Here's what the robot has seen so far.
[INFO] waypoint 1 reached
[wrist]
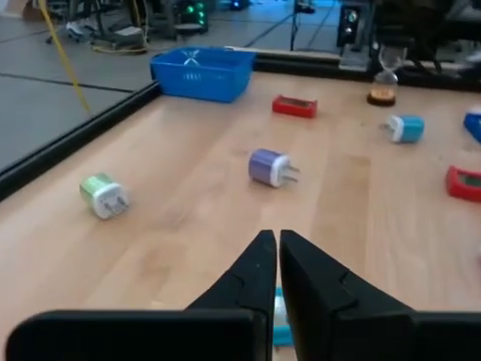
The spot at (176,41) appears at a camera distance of 155 inches.
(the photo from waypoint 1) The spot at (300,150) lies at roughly 16 inches from the camera.
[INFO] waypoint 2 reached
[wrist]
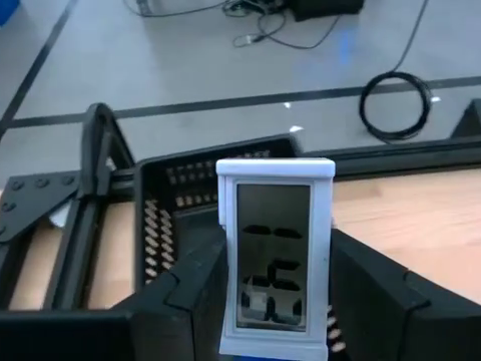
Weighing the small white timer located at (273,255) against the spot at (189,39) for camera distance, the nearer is the small white timer located at (273,255).
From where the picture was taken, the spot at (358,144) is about 57 inches away.
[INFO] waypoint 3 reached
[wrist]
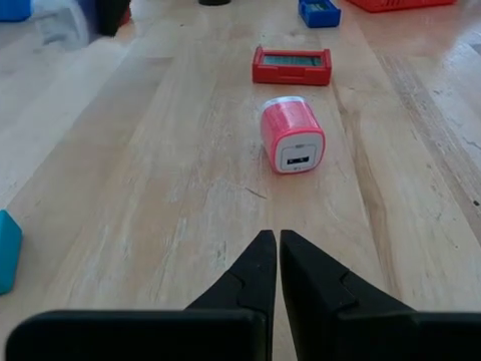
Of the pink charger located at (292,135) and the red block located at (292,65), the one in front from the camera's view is the pink charger.
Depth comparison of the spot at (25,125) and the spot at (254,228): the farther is the spot at (25,125).
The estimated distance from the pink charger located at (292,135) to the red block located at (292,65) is 4 inches.
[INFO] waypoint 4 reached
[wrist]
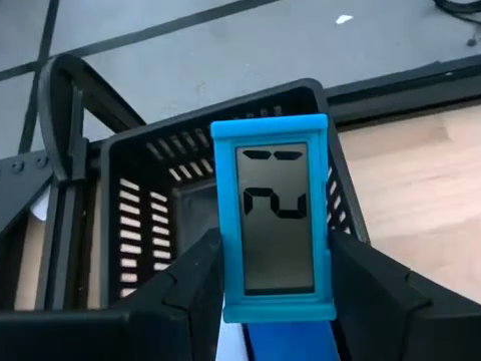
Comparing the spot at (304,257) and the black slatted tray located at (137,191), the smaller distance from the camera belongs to the spot at (304,257).
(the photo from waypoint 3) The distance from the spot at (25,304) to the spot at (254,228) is 4 inches.
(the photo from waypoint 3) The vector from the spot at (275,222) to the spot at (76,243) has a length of 4 inches.
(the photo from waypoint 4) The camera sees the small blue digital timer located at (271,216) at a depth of 4 inches.
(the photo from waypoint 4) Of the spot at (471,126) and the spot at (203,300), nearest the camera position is the spot at (203,300).
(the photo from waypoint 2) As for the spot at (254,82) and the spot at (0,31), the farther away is the spot at (0,31).
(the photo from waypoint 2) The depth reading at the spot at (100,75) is 74 inches.
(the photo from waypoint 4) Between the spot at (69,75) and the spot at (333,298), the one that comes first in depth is the spot at (333,298).
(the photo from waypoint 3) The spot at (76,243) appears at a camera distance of 6 inches.
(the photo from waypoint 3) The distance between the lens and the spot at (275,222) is 6 inches.
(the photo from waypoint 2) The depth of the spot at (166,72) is 73 inches.
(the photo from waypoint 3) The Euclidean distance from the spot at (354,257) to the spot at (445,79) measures 8 inches.
